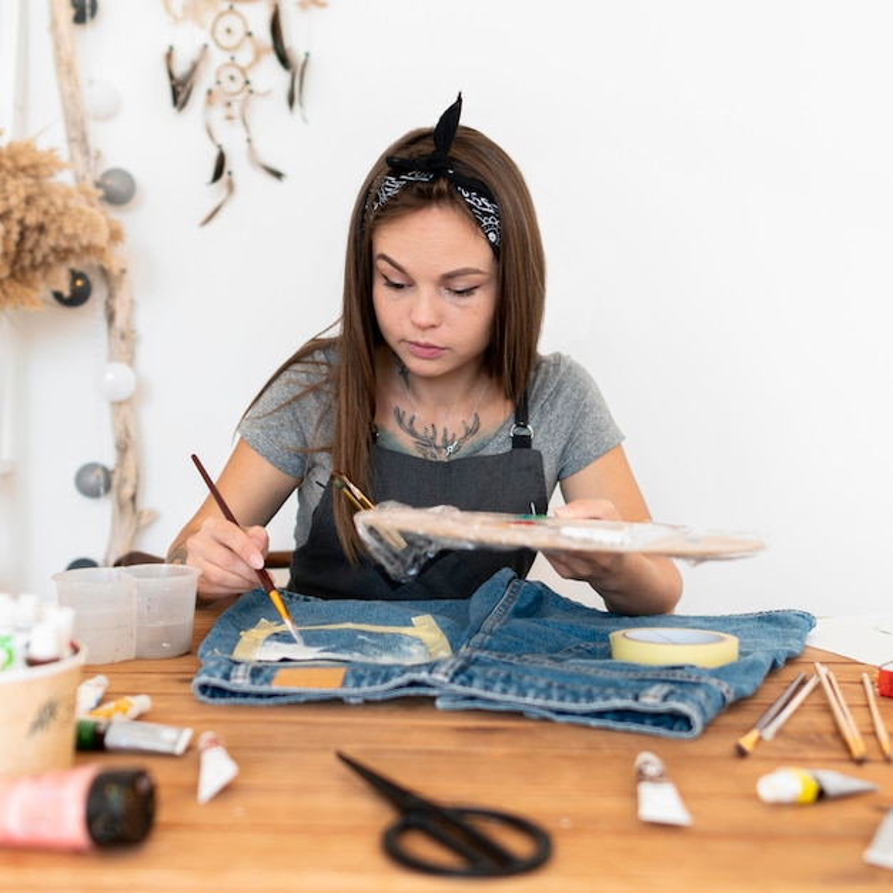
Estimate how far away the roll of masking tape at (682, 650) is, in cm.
91.5
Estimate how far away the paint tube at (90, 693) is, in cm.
82.4
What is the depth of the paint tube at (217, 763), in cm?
66.4
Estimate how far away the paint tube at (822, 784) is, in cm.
64.6
